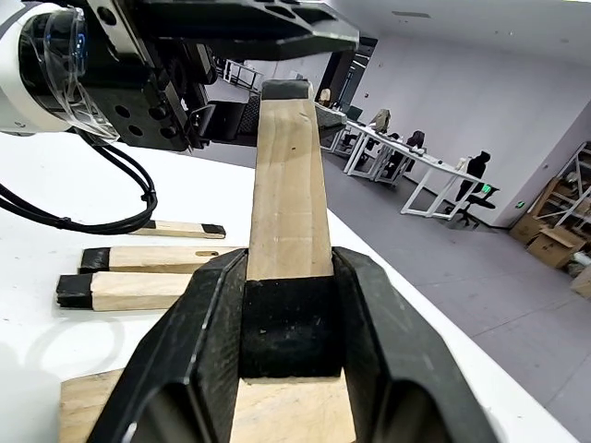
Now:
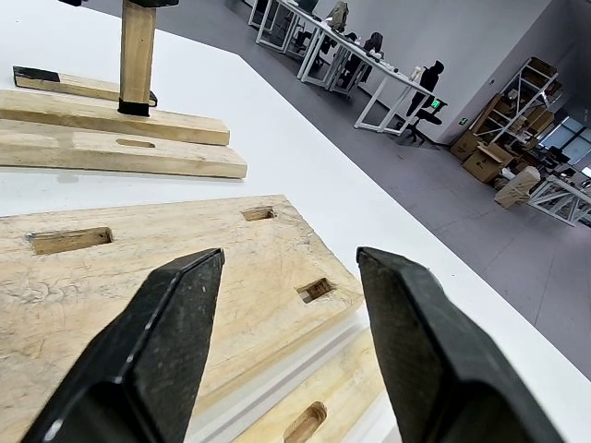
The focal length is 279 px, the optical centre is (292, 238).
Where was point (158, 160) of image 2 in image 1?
hidden
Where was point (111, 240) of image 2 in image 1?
hidden
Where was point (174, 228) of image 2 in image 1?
hidden
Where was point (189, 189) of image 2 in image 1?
hidden
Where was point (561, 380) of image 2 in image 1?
out of view
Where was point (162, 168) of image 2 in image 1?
hidden
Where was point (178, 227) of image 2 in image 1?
hidden
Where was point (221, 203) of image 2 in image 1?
hidden
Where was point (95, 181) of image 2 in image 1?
hidden
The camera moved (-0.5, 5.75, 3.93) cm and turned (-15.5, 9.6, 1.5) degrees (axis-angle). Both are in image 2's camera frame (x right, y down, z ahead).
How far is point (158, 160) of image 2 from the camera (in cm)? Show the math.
Match in image 1: hidden, so can't triangulate
Depth by eye ≈ 26.3 cm
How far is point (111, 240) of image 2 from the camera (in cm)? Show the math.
Match in image 1: hidden, so can't triangulate
Depth by eye ≈ 17.8 cm
